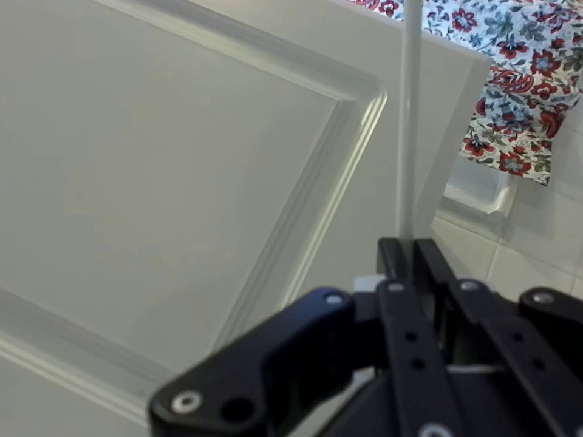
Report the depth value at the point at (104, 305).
267 mm.

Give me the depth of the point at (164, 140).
301 mm.

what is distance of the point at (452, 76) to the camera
315 mm.

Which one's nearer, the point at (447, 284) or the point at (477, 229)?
The point at (447, 284).

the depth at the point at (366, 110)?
310 mm.

